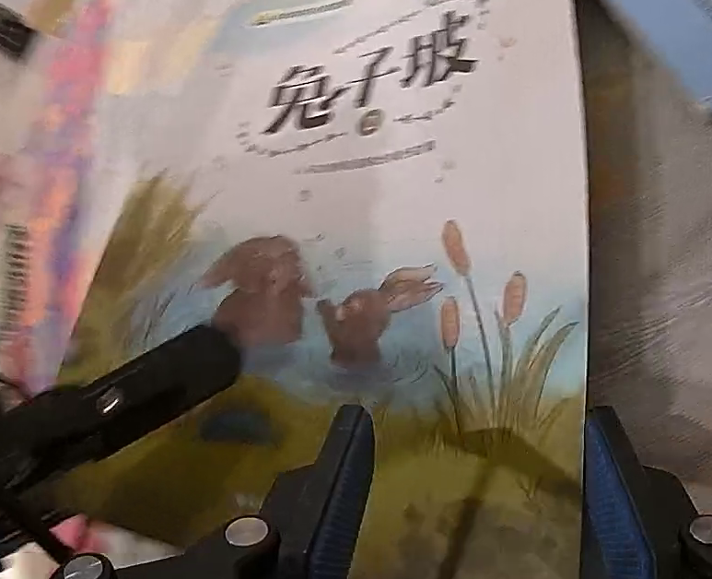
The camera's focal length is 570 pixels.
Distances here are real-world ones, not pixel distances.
- Euclidean the spot at (694, 76)–the spot at (434, 373): 9.5 cm
- the spot at (690, 86) ↔ the spot at (610, 224) distance: 3.9 cm
- measured depth of the spot at (694, 76): 10.6 cm
- depth reading for the spot at (610, 224): 12.5 cm
- the spot at (591, 387) ↔ the spot at (334, 385) distance: 6.6 cm
- camera depth of the spot at (701, 479): 9.8 cm
- distance from camera to the spot at (591, 387): 11.8 cm
- range offset the spot at (434, 373) behind the spot at (690, 86): 2.9 cm
